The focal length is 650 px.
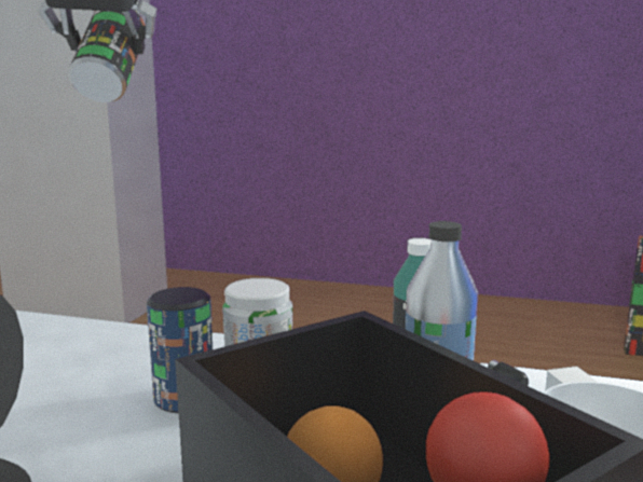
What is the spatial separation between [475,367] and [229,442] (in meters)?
0.20

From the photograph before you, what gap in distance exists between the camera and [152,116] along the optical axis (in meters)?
2.75

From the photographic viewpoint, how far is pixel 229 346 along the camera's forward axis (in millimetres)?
561

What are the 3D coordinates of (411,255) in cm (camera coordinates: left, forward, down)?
(-10.6, 75.3, 1.7)

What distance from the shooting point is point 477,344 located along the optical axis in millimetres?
2472

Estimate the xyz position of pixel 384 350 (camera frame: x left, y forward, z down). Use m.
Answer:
(-0.060, 0.610, 0.105)

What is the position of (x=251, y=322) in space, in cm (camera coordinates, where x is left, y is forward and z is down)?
(7.2, 67.1, 8.5)

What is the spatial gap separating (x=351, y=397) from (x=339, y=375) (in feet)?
0.10

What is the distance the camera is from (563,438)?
45.2cm

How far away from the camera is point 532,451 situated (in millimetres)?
396

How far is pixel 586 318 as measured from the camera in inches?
107.73

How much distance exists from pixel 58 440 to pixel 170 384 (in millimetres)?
116

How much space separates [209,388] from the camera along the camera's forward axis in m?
0.49

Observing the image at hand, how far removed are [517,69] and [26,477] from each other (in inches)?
104.69

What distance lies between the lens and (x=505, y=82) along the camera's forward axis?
279.3 cm

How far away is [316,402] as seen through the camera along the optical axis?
620mm
